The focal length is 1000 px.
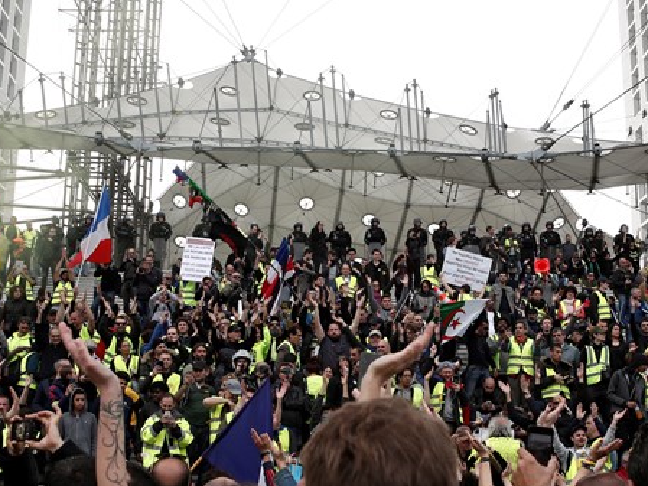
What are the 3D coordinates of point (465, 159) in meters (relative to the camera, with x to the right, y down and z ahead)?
(3.78, -2.22, 26.69)

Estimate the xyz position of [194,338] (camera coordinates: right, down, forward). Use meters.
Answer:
(-2.11, 1.56, 16.25)

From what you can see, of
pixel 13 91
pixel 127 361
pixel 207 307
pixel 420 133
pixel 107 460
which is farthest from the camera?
pixel 13 91

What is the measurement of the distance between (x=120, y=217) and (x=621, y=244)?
46.1 ft

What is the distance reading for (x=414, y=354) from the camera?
8.83ft

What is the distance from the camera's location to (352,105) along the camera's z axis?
36.9m

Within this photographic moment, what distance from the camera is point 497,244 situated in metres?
24.6

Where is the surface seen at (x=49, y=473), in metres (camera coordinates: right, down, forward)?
(-0.83, 0.70, 2.99)

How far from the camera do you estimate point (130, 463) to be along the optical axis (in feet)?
12.3

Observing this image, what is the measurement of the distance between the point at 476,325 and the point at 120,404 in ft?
46.0

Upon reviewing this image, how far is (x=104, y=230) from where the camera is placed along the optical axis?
16.3 m

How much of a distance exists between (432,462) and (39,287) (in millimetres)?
21674

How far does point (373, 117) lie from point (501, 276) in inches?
628

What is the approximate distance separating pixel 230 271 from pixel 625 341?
7.43 m

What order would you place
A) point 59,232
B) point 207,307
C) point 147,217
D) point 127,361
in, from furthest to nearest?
point 147,217 → point 59,232 → point 207,307 → point 127,361

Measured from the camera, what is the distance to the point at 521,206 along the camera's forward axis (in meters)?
40.1

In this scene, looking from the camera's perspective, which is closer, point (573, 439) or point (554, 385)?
point (573, 439)

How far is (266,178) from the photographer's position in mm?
34947

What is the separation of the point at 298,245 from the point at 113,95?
13.9 metres

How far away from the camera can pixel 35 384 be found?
1483 cm

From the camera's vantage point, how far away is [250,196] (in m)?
35.3

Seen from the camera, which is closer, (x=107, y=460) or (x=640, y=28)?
(x=107, y=460)
